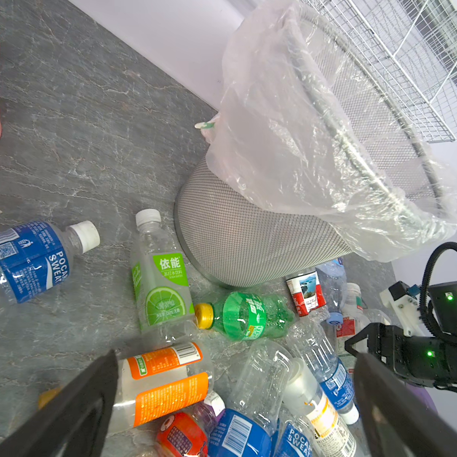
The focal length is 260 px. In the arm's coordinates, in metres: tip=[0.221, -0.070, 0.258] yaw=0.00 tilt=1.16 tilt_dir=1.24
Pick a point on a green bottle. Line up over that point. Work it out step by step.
Green bottle: pixel (248, 316)
Where the gripper would land: (83, 391)
Error right in the image ≈ 0.172 m
Error up in the image ≈ 0.084 m
Image right, in the arm's axes = (cos(yaw), sin(yaw)) = (cos(0.00), sin(0.00)) = (1.000, 0.000)
Image up, in the arm's axes = (-sin(yaw), cos(yaw)) = (0.000, 1.000)
Move = error right × image right + error up × image up = 0.172 × (1.000, 0.000) + 0.084 × (0.000, 1.000) = (0.172, 0.084) m
Target = tip + move = (0.221, -0.070) + (0.172, 0.084) = (0.393, 0.014) m
Distance to move = √(0.172² + 0.084²) = 0.191 m
Lined up already (within 0.02 m)? 0.191 ≥ 0.02, so no
